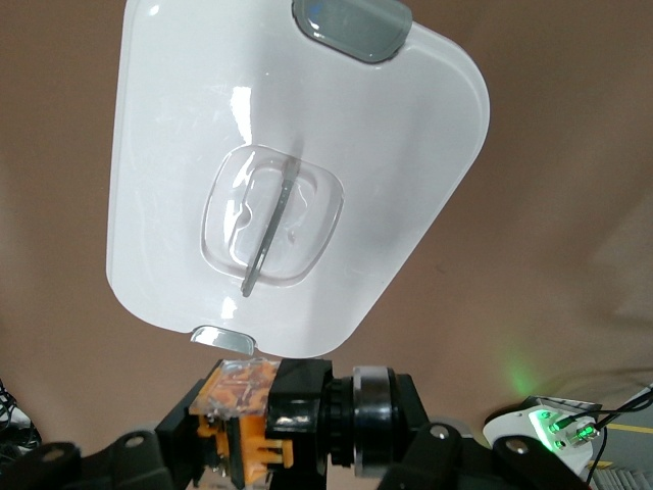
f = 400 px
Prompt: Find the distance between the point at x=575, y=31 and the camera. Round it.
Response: around 36 centimeters

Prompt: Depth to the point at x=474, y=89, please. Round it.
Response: around 24 centimeters

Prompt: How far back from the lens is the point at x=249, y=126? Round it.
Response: around 26 centimeters

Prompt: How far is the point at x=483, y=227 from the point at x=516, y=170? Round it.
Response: around 8 centimeters

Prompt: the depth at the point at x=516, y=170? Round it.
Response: around 45 centimeters

